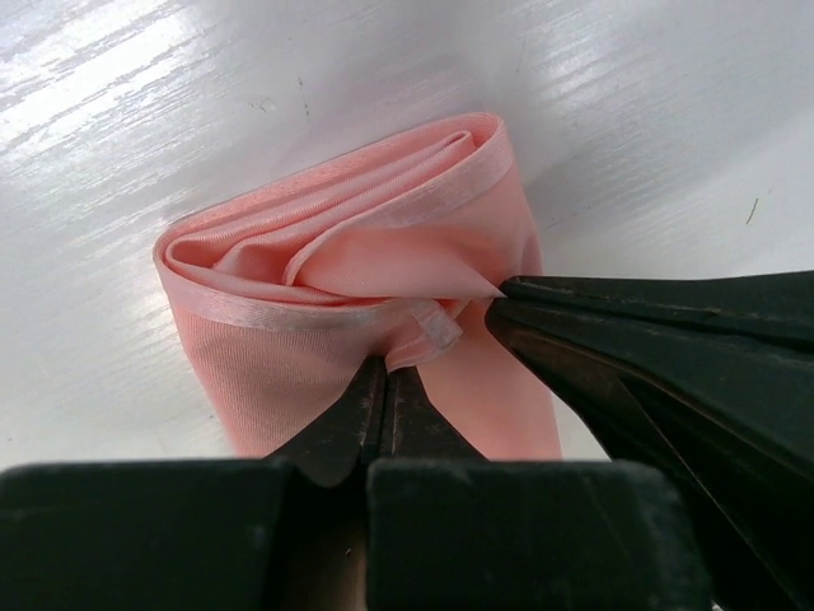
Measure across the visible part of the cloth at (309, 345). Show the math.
Actual span ≈ 8.2 cm
Opposite edges: (199, 379), (498, 289)
Apparent span = sqrt((498 - 199)^2 + (379 - 289)^2) = 312 px
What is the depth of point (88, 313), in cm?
12.4
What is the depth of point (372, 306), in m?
0.122
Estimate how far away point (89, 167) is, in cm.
10.6
